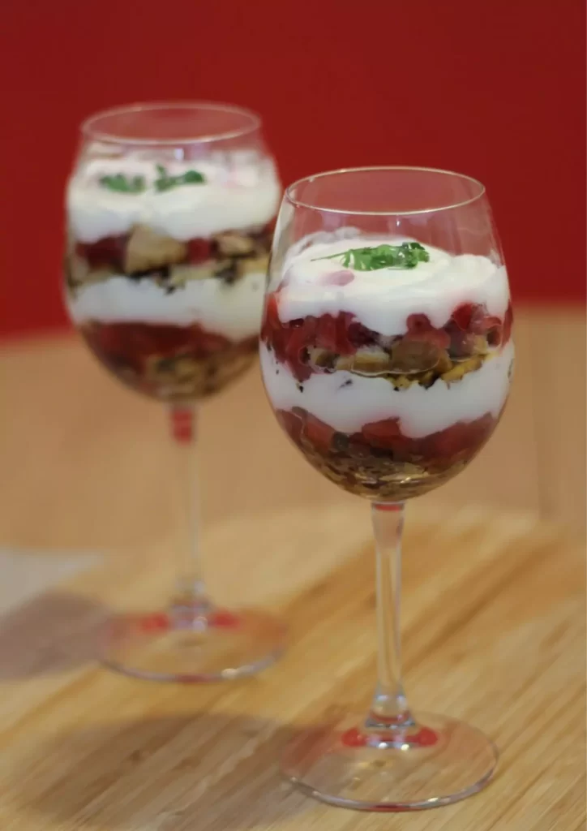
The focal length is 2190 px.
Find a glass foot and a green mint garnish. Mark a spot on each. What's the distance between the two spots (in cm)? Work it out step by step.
Glass foot: pixel (391, 764), depth ≈ 72.7 cm
Green mint garnish: pixel (382, 256), depth ≈ 66.4 cm
Difference in the image plane ≈ 16.4 cm
Depth difference = 72.7 − 66.4 = 6.3 cm
Total distance = √(difference in the image plane² + depth difference²) = √(16.4² + 6.3²) = 17.6 cm
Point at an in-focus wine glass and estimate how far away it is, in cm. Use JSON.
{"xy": [385, 421], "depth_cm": 67.4}
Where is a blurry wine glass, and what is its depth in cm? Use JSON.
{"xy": [173, 326], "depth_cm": 79.2}
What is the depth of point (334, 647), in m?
0.815
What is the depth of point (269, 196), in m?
0.811
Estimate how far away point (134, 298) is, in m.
0.788
